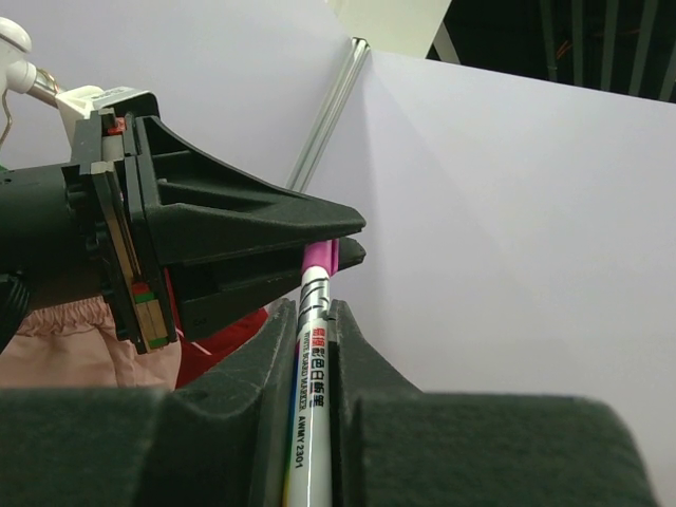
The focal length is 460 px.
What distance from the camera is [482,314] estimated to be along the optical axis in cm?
74.8

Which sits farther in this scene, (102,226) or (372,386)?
(102,226)

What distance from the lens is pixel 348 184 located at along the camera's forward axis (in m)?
0.92

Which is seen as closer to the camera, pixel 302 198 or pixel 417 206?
pixel 302 198

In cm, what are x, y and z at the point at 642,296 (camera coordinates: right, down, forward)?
(43.6, 6.1, 64.8)

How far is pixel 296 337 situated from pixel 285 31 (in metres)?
0.82

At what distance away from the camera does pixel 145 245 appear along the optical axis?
14.8 cm

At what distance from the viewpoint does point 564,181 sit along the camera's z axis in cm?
72.6

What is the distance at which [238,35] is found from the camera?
75.8 cm

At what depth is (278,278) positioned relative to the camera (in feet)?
0.58

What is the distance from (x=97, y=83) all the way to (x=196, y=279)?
23.70 inches

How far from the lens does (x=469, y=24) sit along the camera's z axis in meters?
2.88

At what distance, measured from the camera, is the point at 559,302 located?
69.7 centimetres

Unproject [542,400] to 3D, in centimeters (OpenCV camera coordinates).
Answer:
(1.6, 1.1, 3.5)

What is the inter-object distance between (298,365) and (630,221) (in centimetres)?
71.9

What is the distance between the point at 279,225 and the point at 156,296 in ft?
0.16

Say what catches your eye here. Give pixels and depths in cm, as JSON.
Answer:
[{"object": "marker", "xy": [311, 380], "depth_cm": 10.4}]
